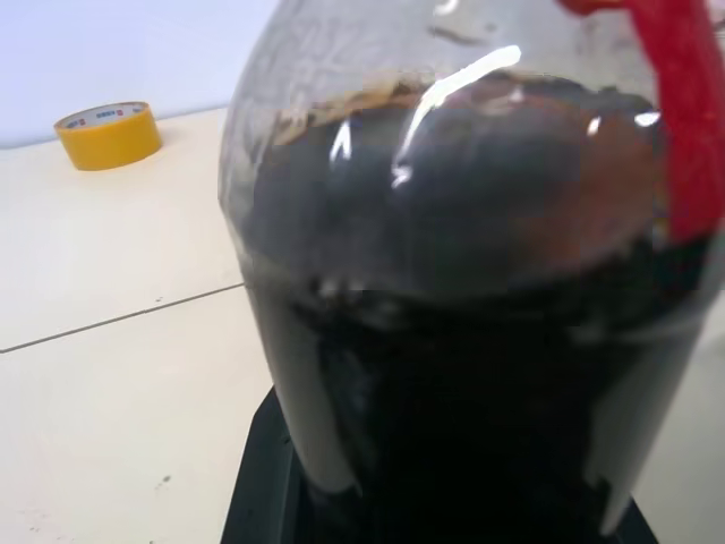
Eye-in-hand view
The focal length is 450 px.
Prompt: How far do you reckon the point at (26, 391) is from the point at (178, 130) in mm? No need to be exact. Just the number.
Response: 367

Prompt: Give the depth of the point at (655, 467) relative to the camera. (in mm) No need to be exact. Just the number.
Response: 131

Prompt: How far from the camera would you say the point at (165, 101) is in mm? No need to be exact. Just the number.
Response: 510

Prompt: What's the camera depth reading for the point at (178, 130) in mm? No need to be exact. Just the number.
Response: 475

Prompt: Estimate the distance between the camera and the point at (181, 348). (in mm) No need to be exact. Just the number.
Response: 192

Prompt: Is the distance from the camera to the point at (103, 439) greater than the distance to the point at (26, 391)? (Y/N)
Response: N

Prompt: depth from camera for the point at (17, 371)
(in mm) No need to be exact. Just the number.
Response: 188

